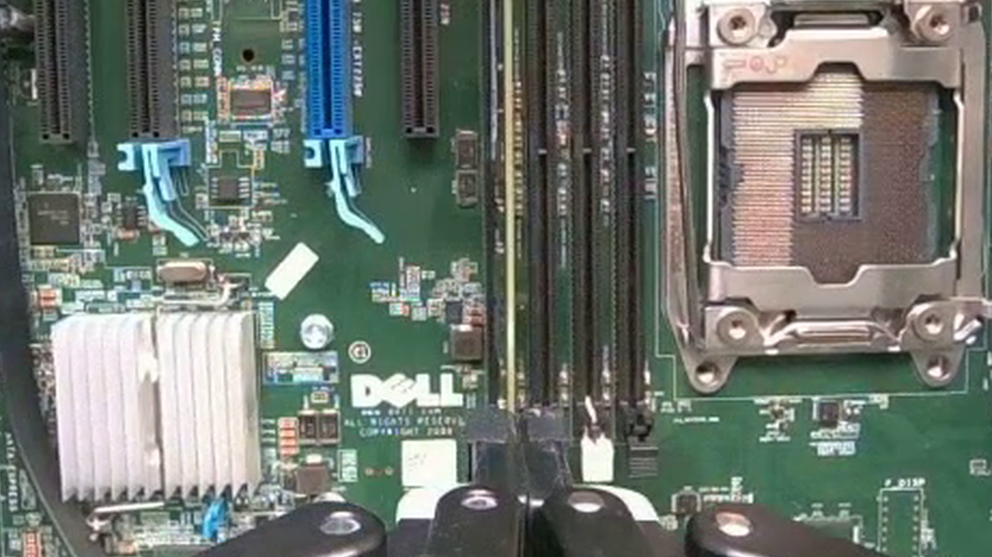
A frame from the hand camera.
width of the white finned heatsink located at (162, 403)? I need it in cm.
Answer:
4.5cm
